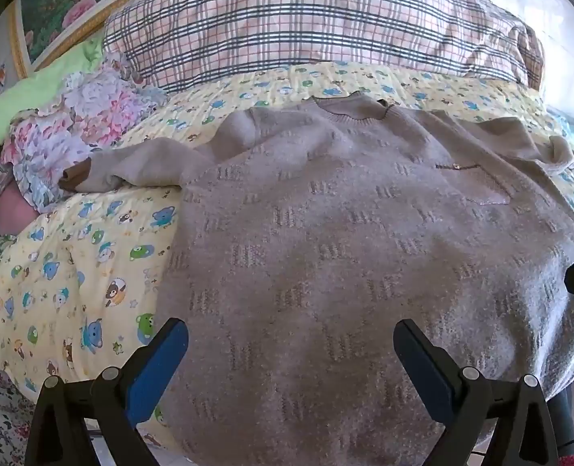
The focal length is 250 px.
Please compare the plaid pillow at column 296, row 30 and the sweater at column 336, row 240 and say which is nearer to the camera.
A. the sweater B. the plaid pillow
-> A
What distance separates pixel column 413, row 52 from the camera?
A. 30.7 centimetres B. 19.6 centimetres C. 48.0 centimetres D. 75.1 centimetres
-> C
The quilted cotton-like sheet at column 94, row 268 — depth?
A. 7.2 centimetres B. 12.6 centimetres C. 22.1 centimetres
-> C
Not the pixel distance, the real one: how far is the sweater at column 336, row 240 from pixel column 231, row 174?
A. 4.4 centimetres B. 6.4 centimetres C. 9.5 centimetres D. 14.1 centimetres
-> D
Tell me the distance between the camera and pixel column 157, row 228.
A. 25.1 centimetres B. 50.3 centimetres
-> A
